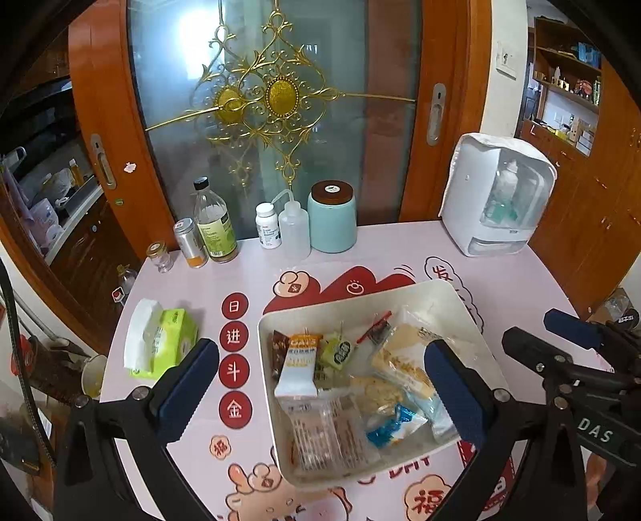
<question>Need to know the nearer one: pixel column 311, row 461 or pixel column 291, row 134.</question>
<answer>pixel column 311, row 461</answer>
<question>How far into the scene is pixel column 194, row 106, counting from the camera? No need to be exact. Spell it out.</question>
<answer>thirty-seven centimetres</answer>
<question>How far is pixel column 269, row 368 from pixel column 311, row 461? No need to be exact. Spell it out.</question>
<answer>fourteen centimetres</answer>
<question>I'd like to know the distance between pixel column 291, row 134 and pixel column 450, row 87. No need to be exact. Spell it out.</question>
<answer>thirty-nine centimetres</answer>
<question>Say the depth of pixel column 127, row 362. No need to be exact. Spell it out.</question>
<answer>twenty-six centimetres</answer>
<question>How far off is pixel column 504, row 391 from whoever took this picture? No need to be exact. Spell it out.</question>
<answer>six centimetres</answer>
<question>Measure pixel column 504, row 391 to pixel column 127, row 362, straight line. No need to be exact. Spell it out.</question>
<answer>forty-one centimetres</answer>
